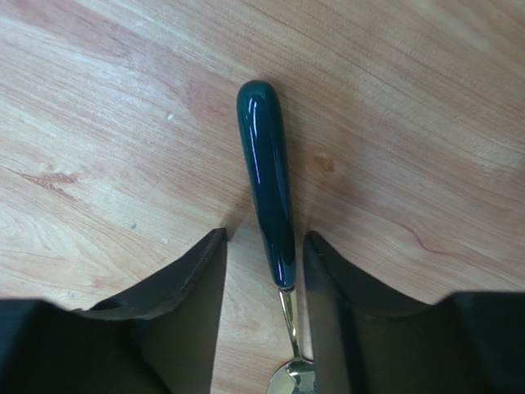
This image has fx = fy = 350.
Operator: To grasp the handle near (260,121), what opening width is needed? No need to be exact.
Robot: 14 millimetres
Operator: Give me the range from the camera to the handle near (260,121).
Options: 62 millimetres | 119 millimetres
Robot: 119 millimetres
